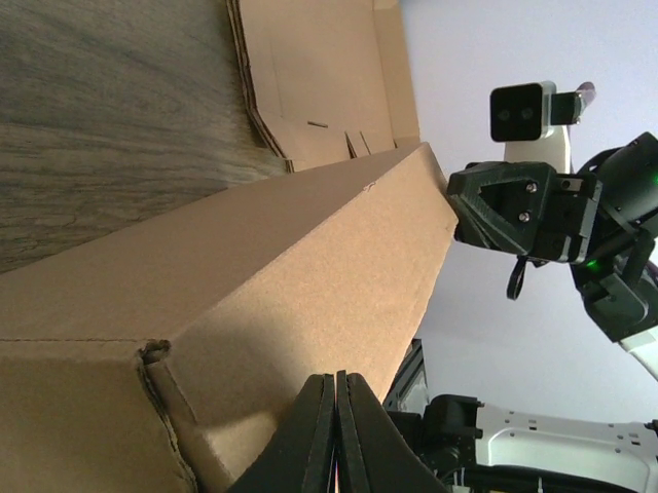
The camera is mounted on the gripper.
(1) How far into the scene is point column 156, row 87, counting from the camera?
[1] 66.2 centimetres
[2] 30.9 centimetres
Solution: 2
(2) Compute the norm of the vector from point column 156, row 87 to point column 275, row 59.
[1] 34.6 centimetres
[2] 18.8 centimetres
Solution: 2
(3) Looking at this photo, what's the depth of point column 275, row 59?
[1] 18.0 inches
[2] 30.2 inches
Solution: 1
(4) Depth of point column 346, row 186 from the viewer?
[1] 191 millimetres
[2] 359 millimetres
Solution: 1
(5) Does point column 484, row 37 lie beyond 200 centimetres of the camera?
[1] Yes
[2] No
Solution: 2
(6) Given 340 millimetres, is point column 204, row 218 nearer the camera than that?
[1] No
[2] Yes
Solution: 2
